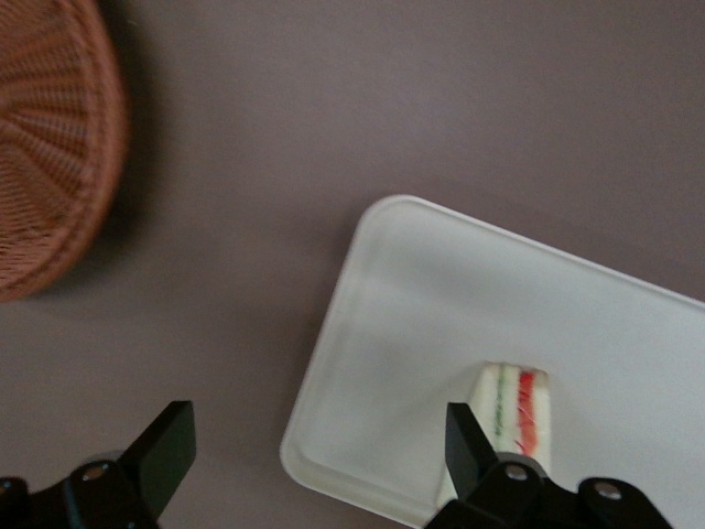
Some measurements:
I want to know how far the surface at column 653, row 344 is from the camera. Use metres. It's about 0.312 m away.
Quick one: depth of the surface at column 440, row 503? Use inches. I'd estimate 14.5 in.
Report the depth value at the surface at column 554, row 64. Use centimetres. Looks like 27.6 cm.
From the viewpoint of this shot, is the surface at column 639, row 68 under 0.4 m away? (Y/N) Y.
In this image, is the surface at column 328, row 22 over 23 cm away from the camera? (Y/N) Y.
